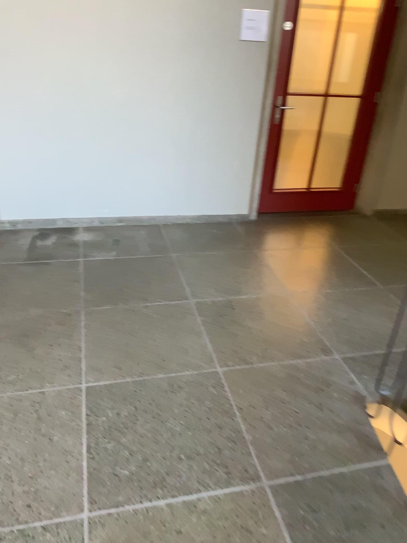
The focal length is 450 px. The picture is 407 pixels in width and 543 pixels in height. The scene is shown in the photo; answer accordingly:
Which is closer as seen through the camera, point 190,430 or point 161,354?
point 190,430

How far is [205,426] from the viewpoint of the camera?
6.61ft

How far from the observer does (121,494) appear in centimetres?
169

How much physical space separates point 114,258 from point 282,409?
1.79 metres

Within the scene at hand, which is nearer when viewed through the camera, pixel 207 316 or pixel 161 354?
pixel 161 354

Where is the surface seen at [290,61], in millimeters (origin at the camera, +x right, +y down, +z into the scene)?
(739, -1719, 3797)

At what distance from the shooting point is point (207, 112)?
12.1 ft

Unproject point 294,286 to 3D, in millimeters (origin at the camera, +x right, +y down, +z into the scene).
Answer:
(650, 147, 3186)

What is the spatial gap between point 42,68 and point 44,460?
2.71m

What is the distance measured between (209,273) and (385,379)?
1.39 m

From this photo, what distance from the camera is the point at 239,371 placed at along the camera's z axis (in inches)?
92.5

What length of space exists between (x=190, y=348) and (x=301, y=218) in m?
2.31

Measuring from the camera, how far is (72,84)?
3.37 metres

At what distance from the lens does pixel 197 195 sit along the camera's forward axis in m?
4.02

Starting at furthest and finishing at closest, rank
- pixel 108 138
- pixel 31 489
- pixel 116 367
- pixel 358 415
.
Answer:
pixel 108 138, pixel 116 367, pixel 358 415, pixel 31 489

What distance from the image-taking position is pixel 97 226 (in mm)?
3840

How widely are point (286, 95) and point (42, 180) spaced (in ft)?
7.20

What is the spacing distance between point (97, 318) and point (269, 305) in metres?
1.09

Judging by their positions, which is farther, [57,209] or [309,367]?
[57,209]

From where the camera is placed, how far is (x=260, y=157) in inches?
156

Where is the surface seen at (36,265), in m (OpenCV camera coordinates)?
(-1.20, 0.00, 3.23)

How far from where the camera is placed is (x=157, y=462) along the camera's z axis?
183cm

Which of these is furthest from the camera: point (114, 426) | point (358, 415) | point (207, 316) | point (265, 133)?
point (265, 133)
